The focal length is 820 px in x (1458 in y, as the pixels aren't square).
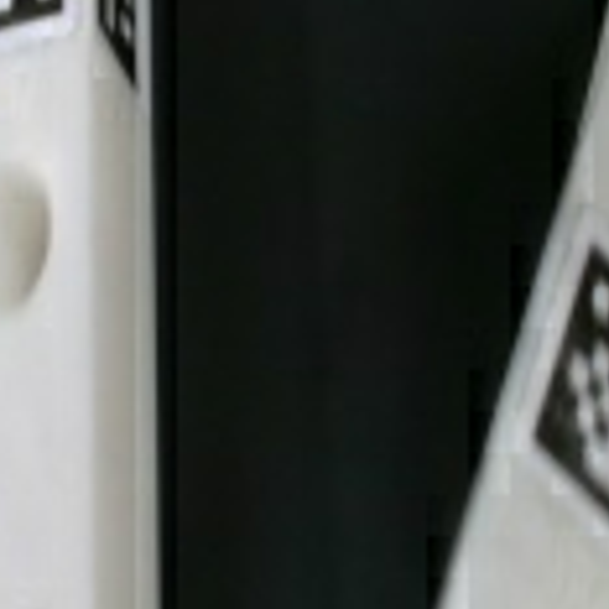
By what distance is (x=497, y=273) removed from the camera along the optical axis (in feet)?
0.518

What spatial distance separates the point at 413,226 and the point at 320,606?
4.5 cm

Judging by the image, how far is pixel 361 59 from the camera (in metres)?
0.170

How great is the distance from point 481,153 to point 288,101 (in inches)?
1.59

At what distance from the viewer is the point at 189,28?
0.178 m

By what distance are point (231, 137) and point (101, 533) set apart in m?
0.055

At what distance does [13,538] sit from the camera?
13.8cm

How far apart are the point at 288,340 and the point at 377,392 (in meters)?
0.019

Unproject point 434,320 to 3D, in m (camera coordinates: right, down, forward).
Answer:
(0.025, 0.002, 0.159)

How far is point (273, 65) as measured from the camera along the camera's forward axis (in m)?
0.173

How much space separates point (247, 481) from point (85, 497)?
3.4 cm

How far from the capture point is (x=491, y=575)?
0.122 metres

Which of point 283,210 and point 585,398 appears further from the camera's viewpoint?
point 283,210

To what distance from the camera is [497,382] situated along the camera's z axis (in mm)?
155

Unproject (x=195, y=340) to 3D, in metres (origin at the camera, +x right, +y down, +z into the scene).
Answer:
(-0.022, 0.004, 0.167)

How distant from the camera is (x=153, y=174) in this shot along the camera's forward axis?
0.174 metres

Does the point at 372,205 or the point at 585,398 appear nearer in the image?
the point at 585,398

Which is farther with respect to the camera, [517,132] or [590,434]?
[517,132]

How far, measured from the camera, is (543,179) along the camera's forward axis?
159 millimetres

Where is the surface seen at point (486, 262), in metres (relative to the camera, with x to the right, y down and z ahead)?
(0.036, -0.005, 0.159)

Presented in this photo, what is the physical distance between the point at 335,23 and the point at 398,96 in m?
0.017
